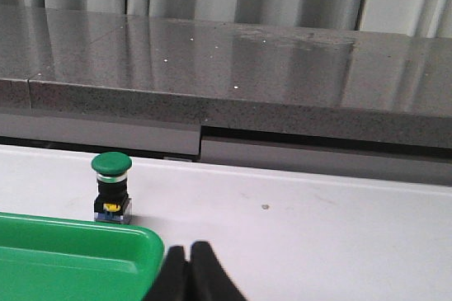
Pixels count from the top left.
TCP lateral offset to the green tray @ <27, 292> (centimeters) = 13.3 to the left
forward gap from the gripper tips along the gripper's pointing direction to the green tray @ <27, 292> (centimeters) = 17.8
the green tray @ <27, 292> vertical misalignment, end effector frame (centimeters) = 14.5 down
